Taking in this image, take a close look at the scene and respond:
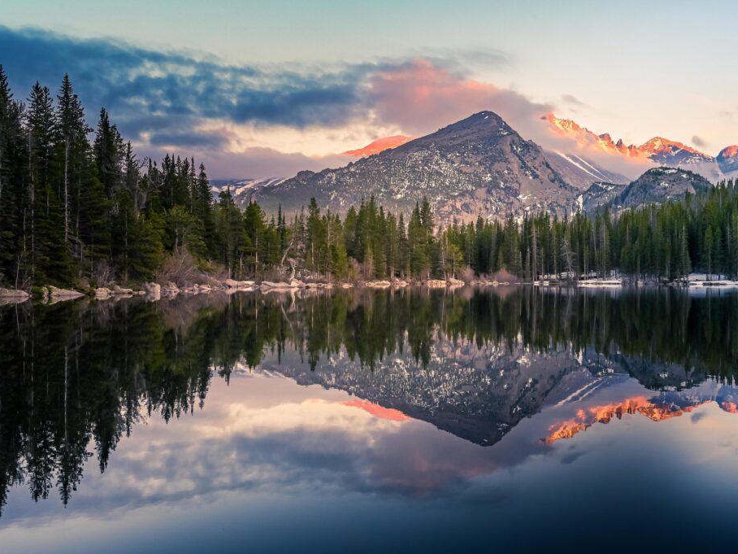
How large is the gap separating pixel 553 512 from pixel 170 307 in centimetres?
3930

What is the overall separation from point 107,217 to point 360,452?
57.7 metres

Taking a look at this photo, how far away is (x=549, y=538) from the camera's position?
6901 mm

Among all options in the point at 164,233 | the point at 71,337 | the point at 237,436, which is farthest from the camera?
the point at 164,233

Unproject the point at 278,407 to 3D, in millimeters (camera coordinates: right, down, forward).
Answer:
(-2159, 3123, 14369)

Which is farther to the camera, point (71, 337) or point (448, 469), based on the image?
point (71, 337)

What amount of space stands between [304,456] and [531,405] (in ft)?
22.4

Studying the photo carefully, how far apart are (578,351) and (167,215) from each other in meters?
62.7

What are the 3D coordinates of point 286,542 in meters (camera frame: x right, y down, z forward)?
(-0.95, 3.05, 6.93)

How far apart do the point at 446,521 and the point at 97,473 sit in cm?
527

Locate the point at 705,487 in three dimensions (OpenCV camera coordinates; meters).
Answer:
(4.77, 2.98, 8.48)

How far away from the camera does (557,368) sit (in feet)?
66.0

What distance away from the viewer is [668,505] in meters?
7.80

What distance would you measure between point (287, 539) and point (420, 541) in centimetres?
154

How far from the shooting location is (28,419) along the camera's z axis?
11.5 m

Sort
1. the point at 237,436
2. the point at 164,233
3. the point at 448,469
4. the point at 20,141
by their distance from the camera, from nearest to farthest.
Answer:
the point at 448,469, the point at 237,436, the point at 20,141, the point at 164,233

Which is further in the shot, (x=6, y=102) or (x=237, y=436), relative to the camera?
(x=6, y=102)

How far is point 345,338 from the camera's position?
28.3 m

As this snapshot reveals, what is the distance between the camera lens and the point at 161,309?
41055 mm

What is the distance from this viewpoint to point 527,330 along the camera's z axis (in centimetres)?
3215

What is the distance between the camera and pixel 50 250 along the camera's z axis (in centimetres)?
5078

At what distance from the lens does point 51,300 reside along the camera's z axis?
4818 centimetres
